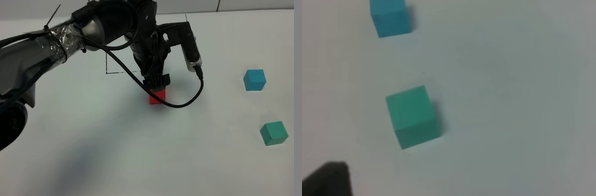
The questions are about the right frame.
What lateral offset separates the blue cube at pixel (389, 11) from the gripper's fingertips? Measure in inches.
It's 3 in left.
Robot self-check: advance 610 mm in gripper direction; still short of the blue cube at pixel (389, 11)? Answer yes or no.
no
